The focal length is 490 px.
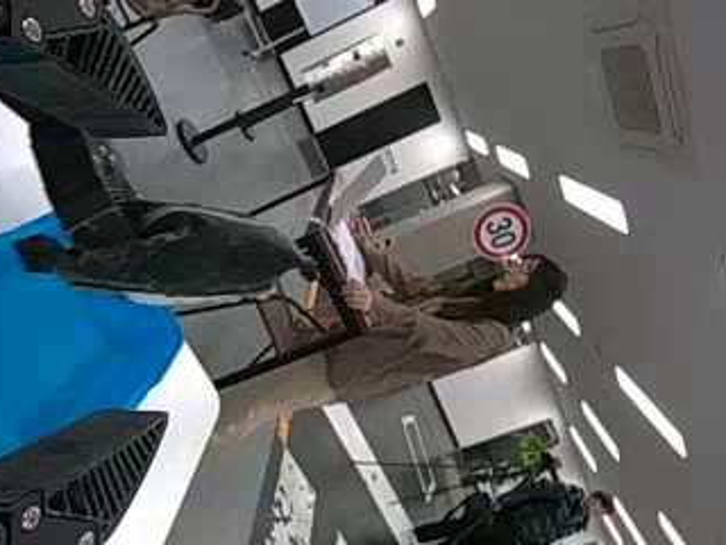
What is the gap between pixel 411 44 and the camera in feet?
19.66

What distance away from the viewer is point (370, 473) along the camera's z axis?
4.19m

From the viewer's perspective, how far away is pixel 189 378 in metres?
0.84

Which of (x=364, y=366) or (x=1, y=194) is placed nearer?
(x=1, y=194)

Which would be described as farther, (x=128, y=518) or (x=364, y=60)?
(x=364, y=60)

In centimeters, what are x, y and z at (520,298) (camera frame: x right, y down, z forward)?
(56.8, 9.4, 180.5)

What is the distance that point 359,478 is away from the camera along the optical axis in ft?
12.70

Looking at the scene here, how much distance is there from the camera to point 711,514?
4767 mm

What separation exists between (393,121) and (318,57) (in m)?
1.18

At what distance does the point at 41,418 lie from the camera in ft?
1.74

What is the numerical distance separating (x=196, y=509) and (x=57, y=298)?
1581 mm

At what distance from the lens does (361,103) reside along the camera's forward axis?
19.916 feet

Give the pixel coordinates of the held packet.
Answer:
[187,250]

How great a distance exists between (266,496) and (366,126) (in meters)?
4.72

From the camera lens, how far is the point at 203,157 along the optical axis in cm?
356.9

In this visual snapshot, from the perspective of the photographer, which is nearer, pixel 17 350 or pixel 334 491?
pixel 17 350

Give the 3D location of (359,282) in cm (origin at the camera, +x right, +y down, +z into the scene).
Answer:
(-1.2, 2.9, 142.0)

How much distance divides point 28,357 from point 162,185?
2.50 meters
